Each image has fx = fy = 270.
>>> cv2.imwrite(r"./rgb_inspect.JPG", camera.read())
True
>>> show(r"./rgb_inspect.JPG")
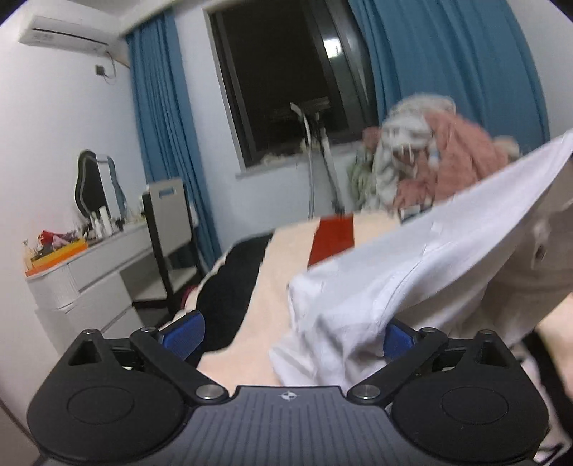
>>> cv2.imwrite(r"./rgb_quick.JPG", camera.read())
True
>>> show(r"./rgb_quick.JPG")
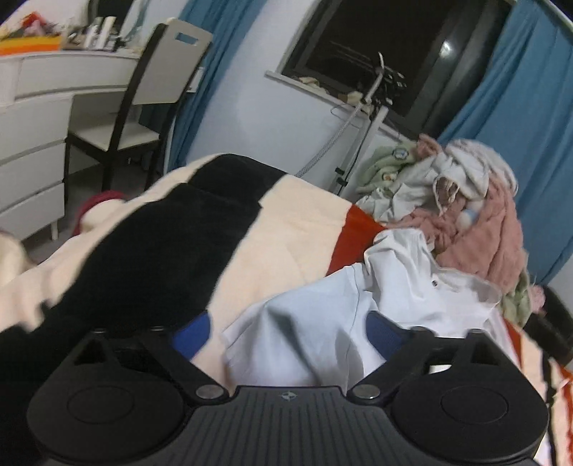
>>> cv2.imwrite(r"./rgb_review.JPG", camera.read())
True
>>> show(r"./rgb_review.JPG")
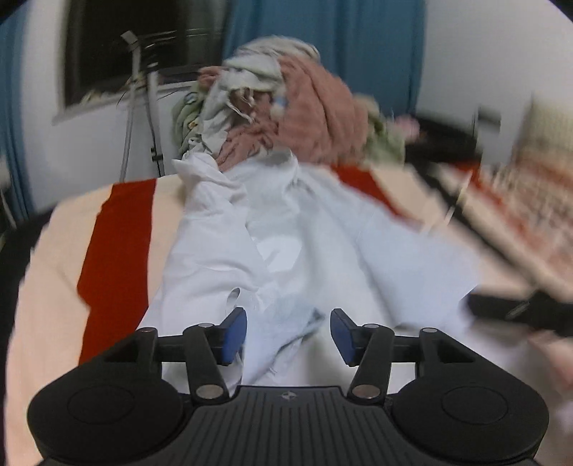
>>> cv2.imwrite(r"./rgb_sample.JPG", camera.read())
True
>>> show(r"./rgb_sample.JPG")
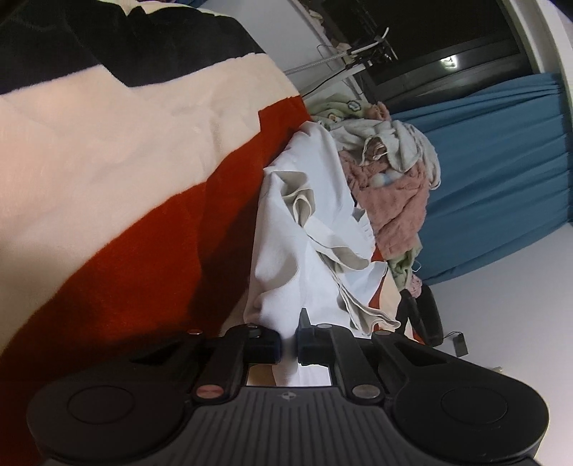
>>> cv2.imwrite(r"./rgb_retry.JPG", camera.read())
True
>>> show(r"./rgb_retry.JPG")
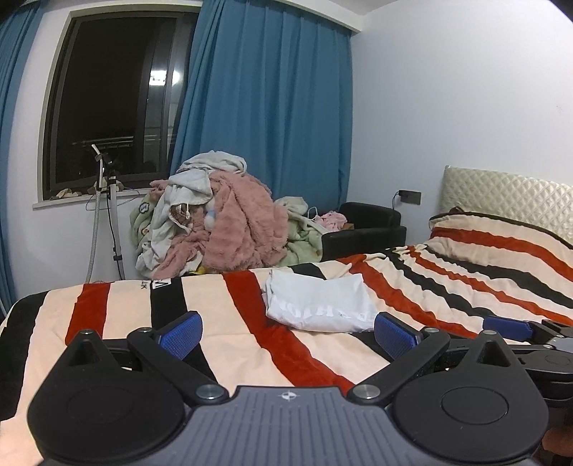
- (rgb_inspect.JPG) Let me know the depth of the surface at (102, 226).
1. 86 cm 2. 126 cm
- 2
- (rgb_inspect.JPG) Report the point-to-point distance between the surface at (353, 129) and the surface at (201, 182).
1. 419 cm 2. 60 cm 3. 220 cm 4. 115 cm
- 4
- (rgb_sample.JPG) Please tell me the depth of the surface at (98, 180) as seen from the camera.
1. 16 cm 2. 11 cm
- 2
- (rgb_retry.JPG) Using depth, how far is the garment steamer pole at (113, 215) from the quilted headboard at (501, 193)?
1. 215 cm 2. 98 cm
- 1
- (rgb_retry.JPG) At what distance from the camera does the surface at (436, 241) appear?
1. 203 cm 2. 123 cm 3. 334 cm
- 2
